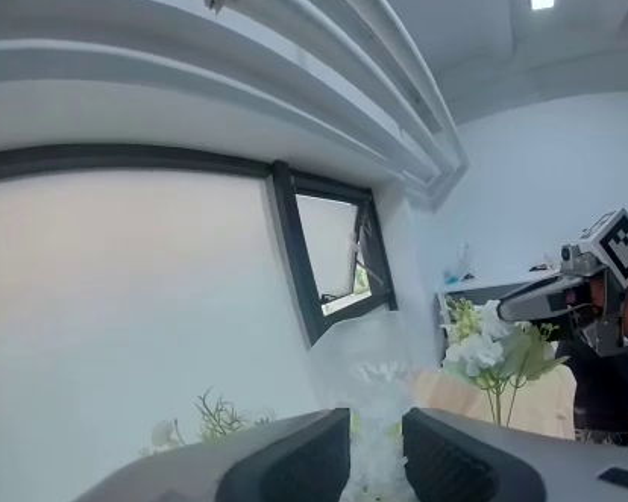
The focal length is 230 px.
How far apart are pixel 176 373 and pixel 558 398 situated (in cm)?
117.2

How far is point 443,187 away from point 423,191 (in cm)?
32.4

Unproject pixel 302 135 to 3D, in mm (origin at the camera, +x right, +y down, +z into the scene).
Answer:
(-63, -498, 993)

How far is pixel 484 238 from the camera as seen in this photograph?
2.03 meters

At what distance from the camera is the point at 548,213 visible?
5.226 feet

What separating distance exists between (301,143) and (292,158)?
140 mm

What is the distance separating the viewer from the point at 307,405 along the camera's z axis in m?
1.04

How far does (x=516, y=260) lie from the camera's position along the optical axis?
181.1 centimetres

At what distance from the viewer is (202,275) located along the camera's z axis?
35.25 inches

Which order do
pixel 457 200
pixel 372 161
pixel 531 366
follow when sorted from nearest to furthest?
pixel 531 366, pixel 372 161, pixel 457 200

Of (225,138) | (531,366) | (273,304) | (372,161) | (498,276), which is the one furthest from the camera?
(498,276)

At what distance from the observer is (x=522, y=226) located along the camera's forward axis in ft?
5.81

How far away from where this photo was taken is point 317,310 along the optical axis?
3.840ft

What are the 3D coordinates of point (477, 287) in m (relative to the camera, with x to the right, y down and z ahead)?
(1.691, 0.331, 1.981)

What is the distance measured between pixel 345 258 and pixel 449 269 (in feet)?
4.43

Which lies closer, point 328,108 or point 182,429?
point 182,429

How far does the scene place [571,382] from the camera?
0.926 feet

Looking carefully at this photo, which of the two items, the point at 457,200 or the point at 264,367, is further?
the point at 457,200

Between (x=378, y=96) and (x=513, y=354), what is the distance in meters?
1.28

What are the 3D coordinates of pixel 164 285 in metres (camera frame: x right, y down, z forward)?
(-0.538, 0.103, 0.788)

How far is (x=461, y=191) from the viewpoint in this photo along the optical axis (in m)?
2.19

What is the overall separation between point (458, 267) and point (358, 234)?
1303mm

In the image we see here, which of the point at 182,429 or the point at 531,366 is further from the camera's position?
the point at 182,429
